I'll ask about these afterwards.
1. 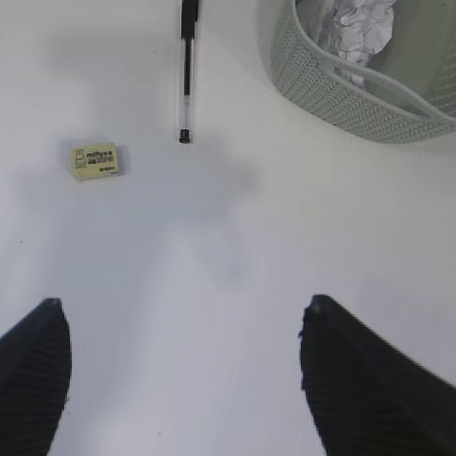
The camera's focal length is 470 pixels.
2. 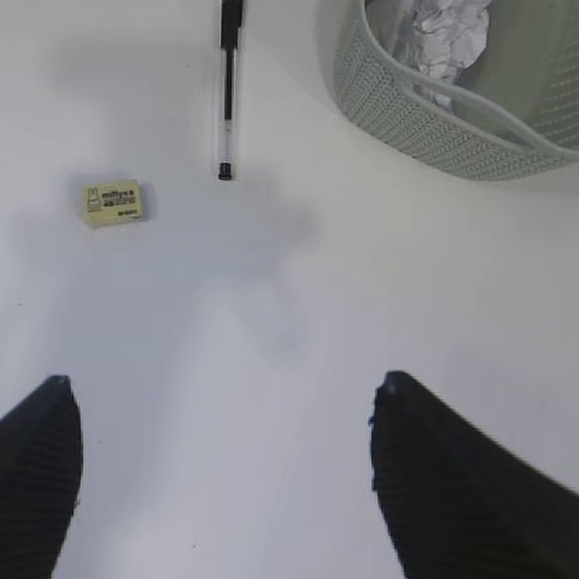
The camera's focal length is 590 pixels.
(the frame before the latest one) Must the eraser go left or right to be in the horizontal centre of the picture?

Right.

